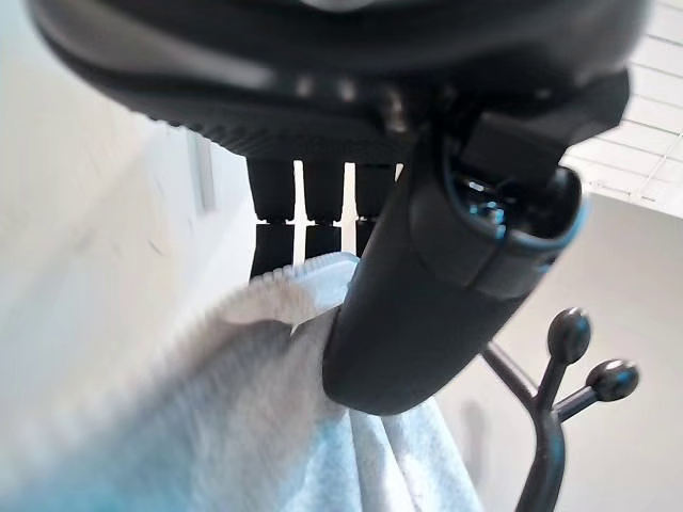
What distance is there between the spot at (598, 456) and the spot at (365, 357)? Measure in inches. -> 26.9 in
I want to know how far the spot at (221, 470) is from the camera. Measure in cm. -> The depth is 9.9 cm.
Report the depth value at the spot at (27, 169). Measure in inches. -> About 7.4 in from the camera.
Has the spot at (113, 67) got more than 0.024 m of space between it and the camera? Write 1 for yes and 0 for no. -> 1
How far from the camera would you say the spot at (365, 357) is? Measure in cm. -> I'd say 7.9 cm.
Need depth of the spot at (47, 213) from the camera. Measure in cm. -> Looks like 20.8 cm.
